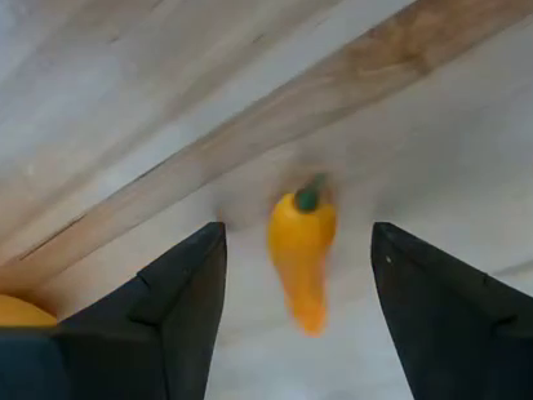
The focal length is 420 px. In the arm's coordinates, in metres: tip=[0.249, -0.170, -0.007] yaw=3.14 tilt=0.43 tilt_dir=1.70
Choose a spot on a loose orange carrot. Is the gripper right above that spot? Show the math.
Loose orange carrot: pixel (301, 253)
Where the gripper would land: (304, 241)
Gap right in the picture ~ -0.001 m
Gap up in the picture ~ -0.005 m
Picture right, in the arm's axes = (cos(yaw), sin(yaw)) = (cos(3.14), sin(3.14)) = (-1.000, 0.002)
Picture up, in the arm's axes = (-sin(yaw), cos(yaw)) = (-0.002, -1.000)
Move = gap right * picture right + gap up * picture up = -0.001 * (-1.000, 0.002) + (-0.005) * (-0.002, -1.000) = (0.001, 0.005) m
New position = tip + move = (0.249, -0.170) + (0.001, 0.005) = (0.250, -0.165) m
Distance to move = sqrt(0.001**2 + 0.005**2) = 0.005 m
Lined up (within 0.02 m)? 0.005 < 0.02, so yes
